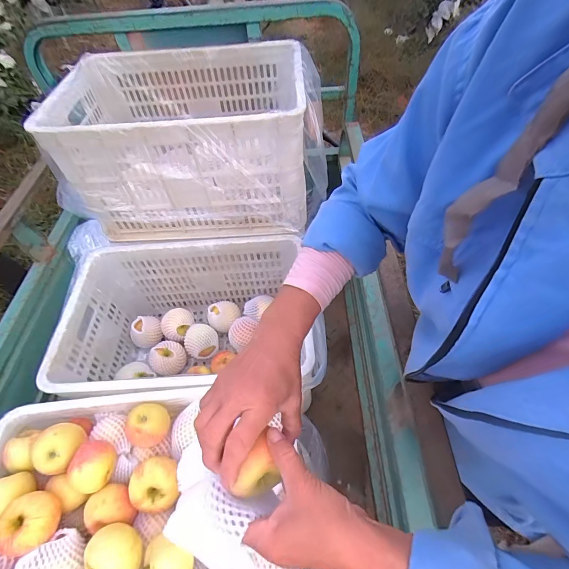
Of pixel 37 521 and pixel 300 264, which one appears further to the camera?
pixel 37 521

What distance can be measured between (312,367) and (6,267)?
4.650 feet

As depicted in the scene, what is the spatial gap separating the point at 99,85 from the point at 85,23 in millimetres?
123

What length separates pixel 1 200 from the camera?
1.855 m

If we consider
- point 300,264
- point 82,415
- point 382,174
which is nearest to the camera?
point 382,174

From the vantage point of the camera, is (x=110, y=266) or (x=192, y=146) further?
(x=110, y=266)

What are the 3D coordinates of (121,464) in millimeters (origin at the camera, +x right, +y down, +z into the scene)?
(-280, 310, 559)

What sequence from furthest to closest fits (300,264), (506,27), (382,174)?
(300,264)
(382,174)
(506,27)

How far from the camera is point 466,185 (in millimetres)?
238

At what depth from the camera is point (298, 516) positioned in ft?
0.879

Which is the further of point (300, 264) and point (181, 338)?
point (181, 338)

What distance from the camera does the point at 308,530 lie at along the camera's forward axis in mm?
262

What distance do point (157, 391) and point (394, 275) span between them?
0.476 meters

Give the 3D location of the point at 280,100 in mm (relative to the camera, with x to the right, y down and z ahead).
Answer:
(-10, -528, 934)

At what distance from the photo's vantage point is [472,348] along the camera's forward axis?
23.0 cm

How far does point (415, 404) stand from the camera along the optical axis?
1.446ft

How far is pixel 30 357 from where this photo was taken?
0.785 metres

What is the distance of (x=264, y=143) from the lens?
2.133 ft

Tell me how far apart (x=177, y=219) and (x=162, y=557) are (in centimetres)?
64.0

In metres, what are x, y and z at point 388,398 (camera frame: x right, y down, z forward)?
(0.190, 0.208, 0.591)

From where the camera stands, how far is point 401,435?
0.539m

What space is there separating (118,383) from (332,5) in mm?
936

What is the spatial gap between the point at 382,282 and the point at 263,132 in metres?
0.361
